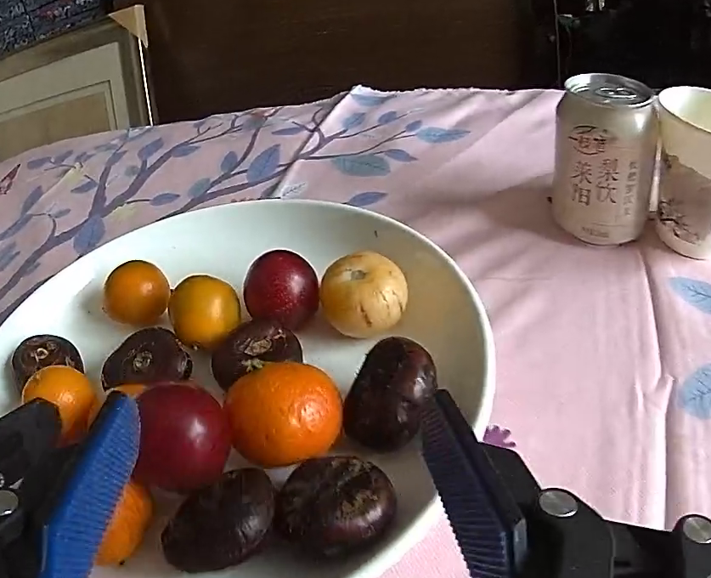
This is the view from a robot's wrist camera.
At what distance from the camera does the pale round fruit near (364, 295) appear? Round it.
23 centimeters
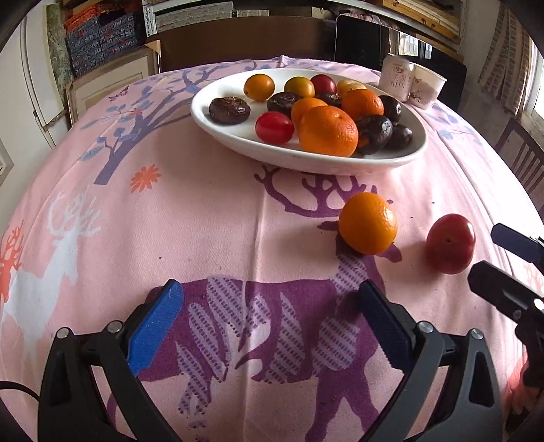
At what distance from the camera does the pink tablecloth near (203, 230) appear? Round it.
13 centimeters
